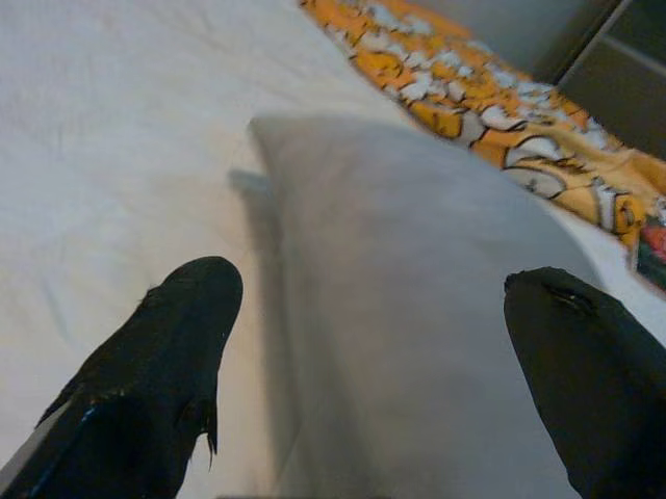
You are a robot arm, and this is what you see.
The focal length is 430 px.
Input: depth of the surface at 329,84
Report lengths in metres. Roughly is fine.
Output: 0.70
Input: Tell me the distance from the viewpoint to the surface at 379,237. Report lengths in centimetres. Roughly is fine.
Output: 25
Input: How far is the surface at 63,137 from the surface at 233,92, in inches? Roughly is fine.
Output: 9
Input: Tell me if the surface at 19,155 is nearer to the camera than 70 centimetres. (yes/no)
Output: Yes.
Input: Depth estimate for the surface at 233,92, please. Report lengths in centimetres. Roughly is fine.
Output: 55
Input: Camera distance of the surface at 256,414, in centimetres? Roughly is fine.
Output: 26
